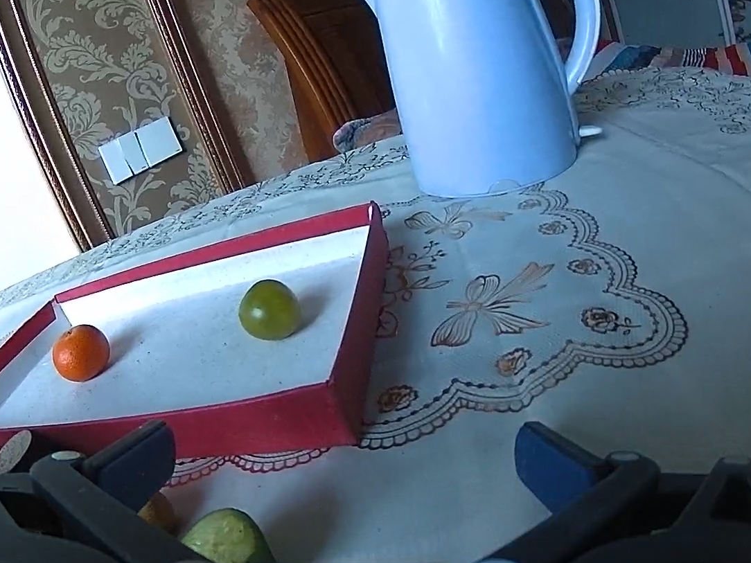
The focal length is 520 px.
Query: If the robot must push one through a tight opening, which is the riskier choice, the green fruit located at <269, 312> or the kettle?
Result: The kettle
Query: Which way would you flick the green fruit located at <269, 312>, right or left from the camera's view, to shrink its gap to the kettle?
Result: Right
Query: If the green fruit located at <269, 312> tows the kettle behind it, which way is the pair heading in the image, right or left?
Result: Left
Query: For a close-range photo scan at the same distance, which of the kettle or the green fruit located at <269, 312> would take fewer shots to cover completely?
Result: The green fruit
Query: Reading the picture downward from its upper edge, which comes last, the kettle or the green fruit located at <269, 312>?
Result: The green fruit
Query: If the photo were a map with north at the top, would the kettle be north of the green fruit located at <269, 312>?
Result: Yes
